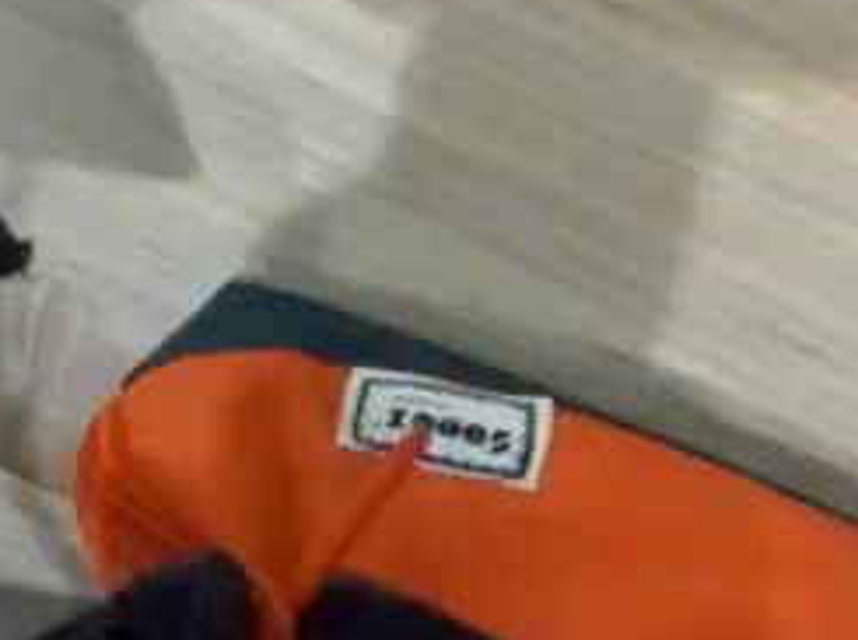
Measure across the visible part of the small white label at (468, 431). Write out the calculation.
Actual size ≈ 3.5 cm
Edges: (340, 408), (544, 445)
Size in pixels = √((544 - 340)² + (445 - 408)²) = 207 px
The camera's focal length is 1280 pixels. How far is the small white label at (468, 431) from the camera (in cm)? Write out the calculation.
Depth = focal length × actual size / size in pixels = 1280 × 3.5 / 207 = 21.6 cm
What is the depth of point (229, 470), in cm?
20.9
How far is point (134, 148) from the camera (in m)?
0.263
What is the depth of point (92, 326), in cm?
27.6
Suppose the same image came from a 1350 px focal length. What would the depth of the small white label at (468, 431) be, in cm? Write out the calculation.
Depth = focal length × actual size / size in pixels = 1350 × 3.5 / 207 = 22.8 cm
